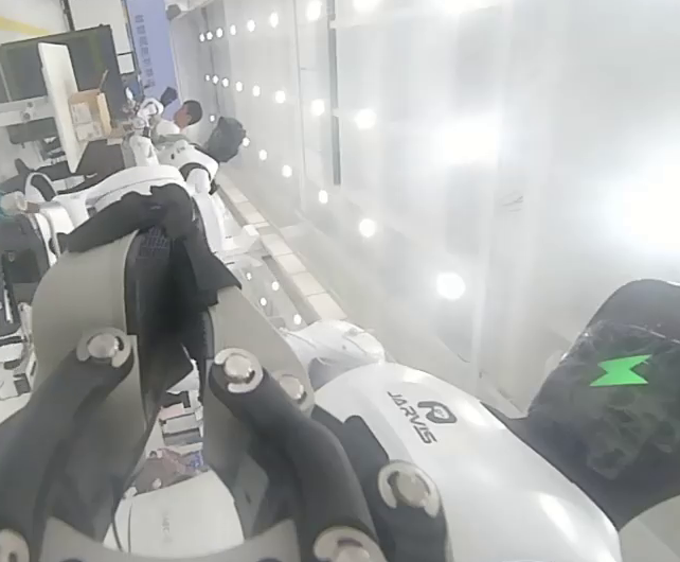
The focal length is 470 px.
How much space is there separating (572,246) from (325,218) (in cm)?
307.4

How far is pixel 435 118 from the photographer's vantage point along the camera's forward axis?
212.91 inches

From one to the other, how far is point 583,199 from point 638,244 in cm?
49.1

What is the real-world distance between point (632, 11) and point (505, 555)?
15.243ft

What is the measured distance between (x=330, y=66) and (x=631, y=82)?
128.70 inches

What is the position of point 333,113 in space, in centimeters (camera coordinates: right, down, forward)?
(-16.7, -223.9, 647.1)

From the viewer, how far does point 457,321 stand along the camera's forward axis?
19.008 ft

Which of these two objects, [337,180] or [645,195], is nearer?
[645,195]

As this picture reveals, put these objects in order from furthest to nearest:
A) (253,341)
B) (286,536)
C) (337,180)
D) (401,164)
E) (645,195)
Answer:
(337,180), (401,164), (645,195), (253,341), (286,536)

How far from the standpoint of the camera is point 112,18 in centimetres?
513.5

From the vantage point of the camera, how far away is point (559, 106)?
180.91 inches

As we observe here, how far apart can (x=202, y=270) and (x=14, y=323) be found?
122 mm

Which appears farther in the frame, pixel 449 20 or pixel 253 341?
pixel 449 20

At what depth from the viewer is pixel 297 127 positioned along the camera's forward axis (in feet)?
22.59

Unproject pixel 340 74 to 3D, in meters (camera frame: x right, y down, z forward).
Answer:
(-0.066, -2.653, 6.215)

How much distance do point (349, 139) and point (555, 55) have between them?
7.944 ft

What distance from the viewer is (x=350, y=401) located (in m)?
0.56

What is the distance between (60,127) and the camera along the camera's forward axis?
1.80 m

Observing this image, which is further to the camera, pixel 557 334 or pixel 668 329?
pixel 557 334

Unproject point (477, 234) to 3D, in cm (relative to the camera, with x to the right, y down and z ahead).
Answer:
(121.0, -48.6, 537.6)

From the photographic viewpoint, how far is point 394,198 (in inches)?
237.65

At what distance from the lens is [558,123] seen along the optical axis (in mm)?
4640

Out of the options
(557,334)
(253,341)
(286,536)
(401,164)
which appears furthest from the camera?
(401,164)
